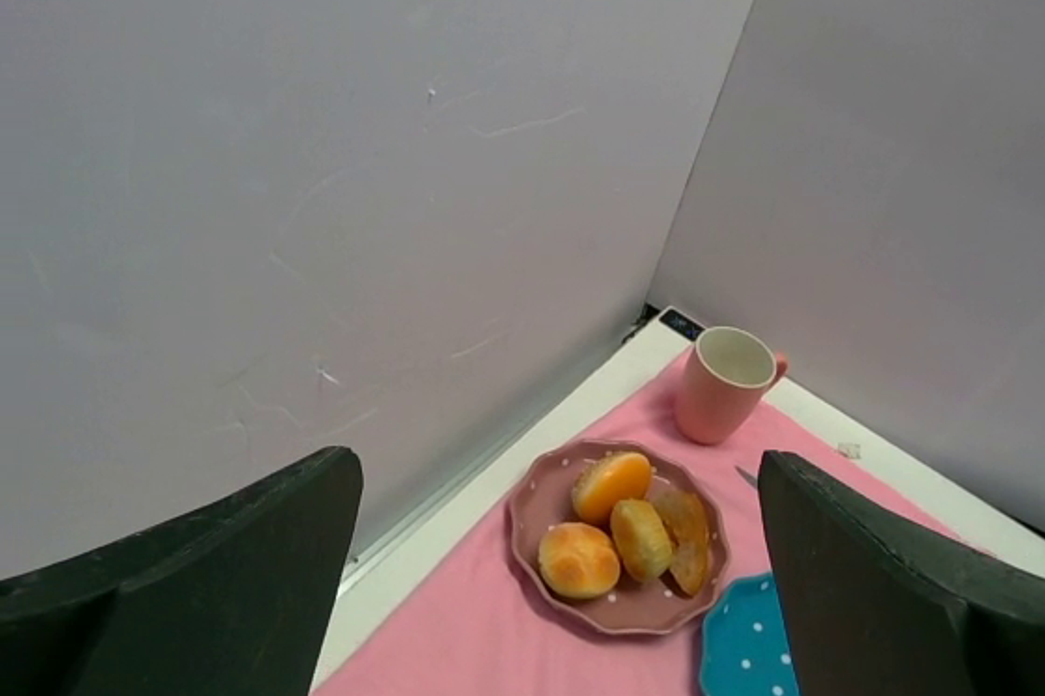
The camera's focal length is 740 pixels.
**If I pad the canvas so the blue white-dotted plate seen at (749, 678) ends up centred, which side needs the extra padding, left or right?**
right

**Would a gripper entering from the left border of the photo reach the blue white-dotted plate seen at (749, 678) sooner than one entering from the right border?**
no

